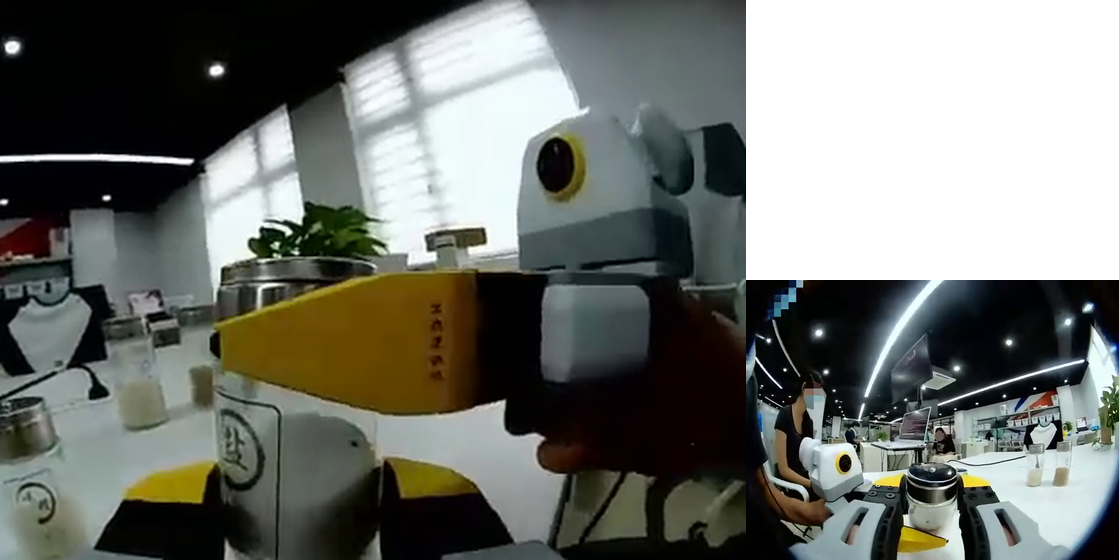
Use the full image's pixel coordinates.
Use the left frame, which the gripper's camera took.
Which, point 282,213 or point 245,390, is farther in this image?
point 282,213

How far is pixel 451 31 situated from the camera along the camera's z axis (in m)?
2.263

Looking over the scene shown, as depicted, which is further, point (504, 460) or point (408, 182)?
point (408, 182)

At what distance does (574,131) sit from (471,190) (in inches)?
94.84

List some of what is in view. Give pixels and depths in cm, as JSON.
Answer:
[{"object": "small steel-capped shaker", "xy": [32, 481], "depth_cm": 9.1}, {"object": "seasoning bottle", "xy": [301, 500], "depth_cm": 8.0}]

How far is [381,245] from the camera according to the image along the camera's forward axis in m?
1.029

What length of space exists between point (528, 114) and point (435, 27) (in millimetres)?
962

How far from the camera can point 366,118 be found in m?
2.764

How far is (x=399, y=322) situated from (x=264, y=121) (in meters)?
3.856

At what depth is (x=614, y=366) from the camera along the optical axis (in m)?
0.064

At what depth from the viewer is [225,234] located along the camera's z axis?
393.2 cm

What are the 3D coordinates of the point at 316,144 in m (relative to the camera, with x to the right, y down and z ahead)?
(-0.446, -1.148, 3.019)

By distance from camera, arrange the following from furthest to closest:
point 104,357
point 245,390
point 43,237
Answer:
point 43,237, point 104,357, point 245,390

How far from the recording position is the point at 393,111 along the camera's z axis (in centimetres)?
262.6

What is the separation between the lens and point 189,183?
14.012 ft

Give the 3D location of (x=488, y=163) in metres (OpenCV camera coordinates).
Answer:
(0.772, -0.745, 2.301)

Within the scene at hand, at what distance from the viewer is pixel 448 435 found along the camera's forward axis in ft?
0.852

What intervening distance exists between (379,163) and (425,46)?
1.005m
